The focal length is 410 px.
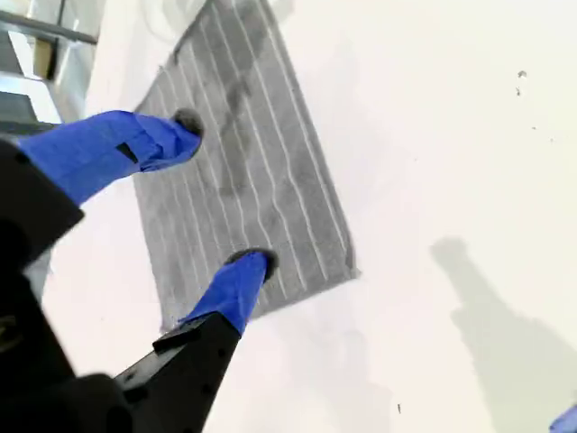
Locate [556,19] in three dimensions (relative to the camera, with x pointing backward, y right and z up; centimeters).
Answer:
(-19.7, 12.9, 9.6)

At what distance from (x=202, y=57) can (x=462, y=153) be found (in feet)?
1.04

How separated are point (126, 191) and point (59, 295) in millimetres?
404

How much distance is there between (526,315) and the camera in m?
0.21

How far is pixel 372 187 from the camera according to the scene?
27.6cm

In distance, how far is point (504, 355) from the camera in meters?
0.22

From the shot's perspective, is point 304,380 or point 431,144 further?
point 304,380

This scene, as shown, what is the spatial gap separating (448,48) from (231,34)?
0.24 meters

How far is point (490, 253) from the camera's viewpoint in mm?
221

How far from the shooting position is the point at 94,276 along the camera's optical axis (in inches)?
27.19

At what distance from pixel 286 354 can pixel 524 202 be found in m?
0.22

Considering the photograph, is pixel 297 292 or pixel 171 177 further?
pixel 171 177

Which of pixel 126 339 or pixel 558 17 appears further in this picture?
pixel 126 339

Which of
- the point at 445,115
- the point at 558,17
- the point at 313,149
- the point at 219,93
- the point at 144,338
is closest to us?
the point at 558,17

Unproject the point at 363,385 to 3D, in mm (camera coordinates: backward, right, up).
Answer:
(-282, 50, -117)

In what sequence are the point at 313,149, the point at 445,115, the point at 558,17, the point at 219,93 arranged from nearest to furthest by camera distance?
1. the point at 558,17
2. the point at 445,115
3. the point at 313,149
4. the point at 219,93

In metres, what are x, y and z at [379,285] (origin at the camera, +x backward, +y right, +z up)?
(-0.272, 0.058, -0.047)

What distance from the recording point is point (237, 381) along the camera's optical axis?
0.39 meters

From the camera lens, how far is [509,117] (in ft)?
0.70

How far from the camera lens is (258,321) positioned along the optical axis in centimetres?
36.7

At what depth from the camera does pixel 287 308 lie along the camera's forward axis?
0.34 meters

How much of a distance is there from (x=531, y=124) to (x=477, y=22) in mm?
66

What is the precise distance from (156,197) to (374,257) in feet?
1.12
